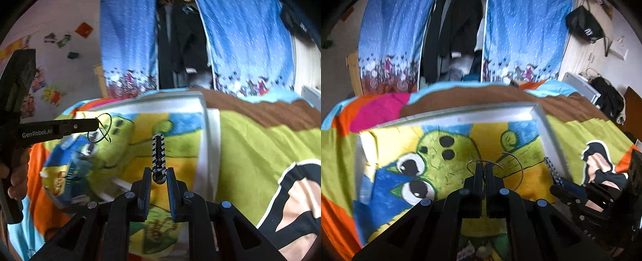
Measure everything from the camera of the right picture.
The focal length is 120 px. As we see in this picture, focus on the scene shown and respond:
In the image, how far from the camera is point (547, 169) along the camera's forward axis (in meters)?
0.200

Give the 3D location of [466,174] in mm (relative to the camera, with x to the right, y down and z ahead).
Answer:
(-24, 59, 178)

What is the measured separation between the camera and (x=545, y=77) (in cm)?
79.1

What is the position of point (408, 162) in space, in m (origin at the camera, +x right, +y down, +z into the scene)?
(-0.118, 0.043, 0.168)

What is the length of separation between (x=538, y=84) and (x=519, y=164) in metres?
0.525

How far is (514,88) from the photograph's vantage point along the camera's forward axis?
347mm

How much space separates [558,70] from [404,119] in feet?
3.547

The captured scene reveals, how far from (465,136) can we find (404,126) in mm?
107

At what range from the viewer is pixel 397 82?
0.694 metres

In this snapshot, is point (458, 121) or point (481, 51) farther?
point (481, 51)

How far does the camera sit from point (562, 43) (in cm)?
59.4

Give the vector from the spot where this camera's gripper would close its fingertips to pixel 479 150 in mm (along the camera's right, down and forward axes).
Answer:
(-5, -11, 67)

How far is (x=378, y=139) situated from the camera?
0.497 feet

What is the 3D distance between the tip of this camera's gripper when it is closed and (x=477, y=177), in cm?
3.4

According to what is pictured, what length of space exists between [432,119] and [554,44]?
0.988 metres

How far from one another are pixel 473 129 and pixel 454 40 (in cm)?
77.7

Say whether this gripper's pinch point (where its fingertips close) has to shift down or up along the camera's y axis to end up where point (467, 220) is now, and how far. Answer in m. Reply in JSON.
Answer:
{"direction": "down", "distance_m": 0.088}

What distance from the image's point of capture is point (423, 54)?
63.9cm

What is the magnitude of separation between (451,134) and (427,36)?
786mm

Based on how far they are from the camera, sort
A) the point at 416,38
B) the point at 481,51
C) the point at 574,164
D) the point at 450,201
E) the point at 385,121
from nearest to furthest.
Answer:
the point at 450,201
the point at 574,164
the point at 385,121
the point at 416,38
the point at 481,51

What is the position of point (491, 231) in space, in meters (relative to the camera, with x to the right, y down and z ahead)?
(0.014, 0.143, 0.141)

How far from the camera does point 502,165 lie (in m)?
0.192

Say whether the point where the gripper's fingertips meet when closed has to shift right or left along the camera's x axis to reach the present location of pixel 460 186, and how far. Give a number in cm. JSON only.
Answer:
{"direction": "left", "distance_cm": 3.1}

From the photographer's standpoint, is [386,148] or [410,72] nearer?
[386,148]

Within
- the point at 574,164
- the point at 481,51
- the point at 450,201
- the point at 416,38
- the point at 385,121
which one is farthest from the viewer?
the point at 481,51

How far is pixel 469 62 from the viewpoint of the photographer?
1.076 meters
